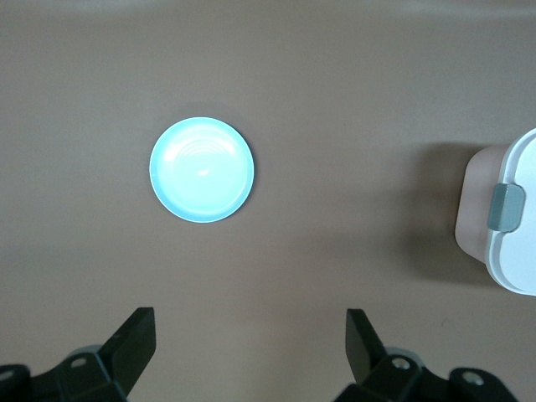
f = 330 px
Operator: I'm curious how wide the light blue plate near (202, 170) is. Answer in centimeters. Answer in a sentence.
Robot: The span of the light blue plate near (202, 170) from edge to edge is 18.9 centimeters.
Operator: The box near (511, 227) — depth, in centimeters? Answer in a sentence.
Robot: Measured from the camera, the box near (511, 227) is 43.6 centimeters away.
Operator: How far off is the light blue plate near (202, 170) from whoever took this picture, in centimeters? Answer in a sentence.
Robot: The light blue plate near (202, 170) sits 58.8 centimeters from the camera.
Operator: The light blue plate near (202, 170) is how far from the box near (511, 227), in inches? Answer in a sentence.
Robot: The distance of the box near (511, 227) from the light blue plate near (202, 170) is about 19.1 inches.
